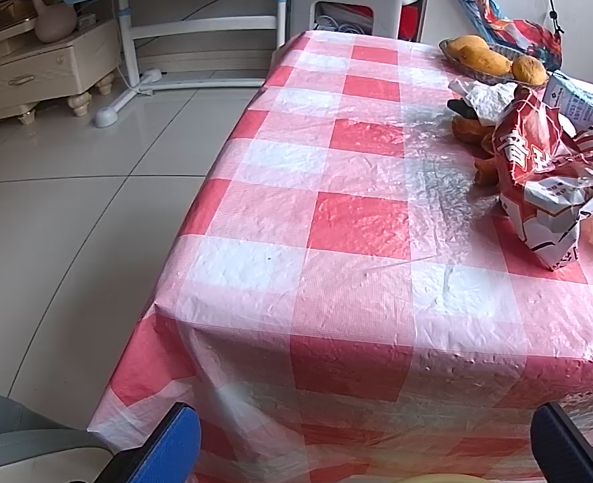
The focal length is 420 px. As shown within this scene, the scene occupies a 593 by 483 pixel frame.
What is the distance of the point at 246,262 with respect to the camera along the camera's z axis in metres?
0.213

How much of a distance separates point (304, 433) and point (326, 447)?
34 mm

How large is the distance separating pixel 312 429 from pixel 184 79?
1535 millimetres

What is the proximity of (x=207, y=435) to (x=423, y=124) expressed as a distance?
1.002 ft

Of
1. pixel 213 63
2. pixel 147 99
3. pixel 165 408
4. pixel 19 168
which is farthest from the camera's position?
pixel 213 63

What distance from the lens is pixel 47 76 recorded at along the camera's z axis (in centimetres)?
125.8

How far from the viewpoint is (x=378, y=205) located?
25.1 cm

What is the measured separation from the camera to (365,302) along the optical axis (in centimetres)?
19.4

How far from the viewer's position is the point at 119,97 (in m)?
1.393

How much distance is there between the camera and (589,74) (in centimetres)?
112.8

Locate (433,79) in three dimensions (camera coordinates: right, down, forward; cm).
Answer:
(14.6, -18.6, 42.6)

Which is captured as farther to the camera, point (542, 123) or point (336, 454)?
point (336, 454)

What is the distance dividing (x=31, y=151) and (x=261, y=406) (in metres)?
1.426

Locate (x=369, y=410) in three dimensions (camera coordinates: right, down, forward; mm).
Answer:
(40, 96, 220)

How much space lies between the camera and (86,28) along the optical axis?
126.2 cm

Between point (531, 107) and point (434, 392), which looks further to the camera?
point (531, 107)

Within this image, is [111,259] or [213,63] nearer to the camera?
[111,259]

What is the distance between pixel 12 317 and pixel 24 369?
14.8cm

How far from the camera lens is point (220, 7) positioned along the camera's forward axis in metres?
1.386

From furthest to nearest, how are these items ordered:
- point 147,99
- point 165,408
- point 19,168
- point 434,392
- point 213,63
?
point 213,63
point 147,99
point 19,168
point 165,408
point 434,392

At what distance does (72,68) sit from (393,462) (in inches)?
59.73

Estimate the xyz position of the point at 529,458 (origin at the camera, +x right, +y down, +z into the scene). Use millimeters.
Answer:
(182, 171, 260)

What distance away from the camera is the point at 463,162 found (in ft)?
0.972
